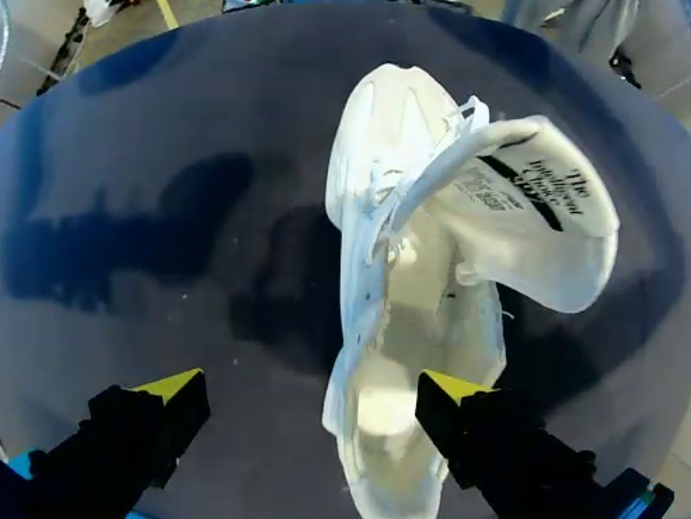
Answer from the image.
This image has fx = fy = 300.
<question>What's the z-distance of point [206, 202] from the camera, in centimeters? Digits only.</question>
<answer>21.9</answer>
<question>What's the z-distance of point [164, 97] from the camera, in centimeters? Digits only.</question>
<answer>21.9</answer>
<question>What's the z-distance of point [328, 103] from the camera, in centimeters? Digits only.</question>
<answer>21.9</answer>
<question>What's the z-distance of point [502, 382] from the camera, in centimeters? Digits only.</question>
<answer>21.9</answer>
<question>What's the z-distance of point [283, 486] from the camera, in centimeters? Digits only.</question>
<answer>22.2</answer>
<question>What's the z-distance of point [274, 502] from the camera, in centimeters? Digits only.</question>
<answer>22.2</answer>
